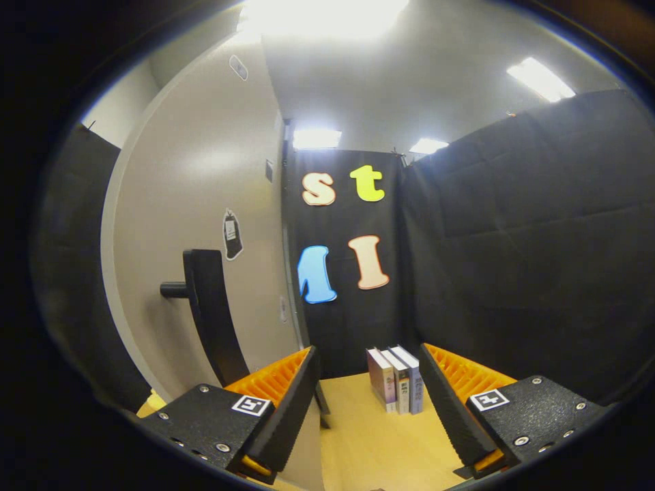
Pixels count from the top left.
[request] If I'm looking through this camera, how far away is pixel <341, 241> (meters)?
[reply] around 1.19 m
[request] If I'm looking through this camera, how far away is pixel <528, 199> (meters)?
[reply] around 0.57 m
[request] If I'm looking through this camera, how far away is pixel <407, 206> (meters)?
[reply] around 1.23 m
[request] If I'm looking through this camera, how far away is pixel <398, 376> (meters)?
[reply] around 0.46 m
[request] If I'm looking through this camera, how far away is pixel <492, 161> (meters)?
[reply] around 0.71 m
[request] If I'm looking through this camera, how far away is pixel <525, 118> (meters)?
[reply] around 0.50 m
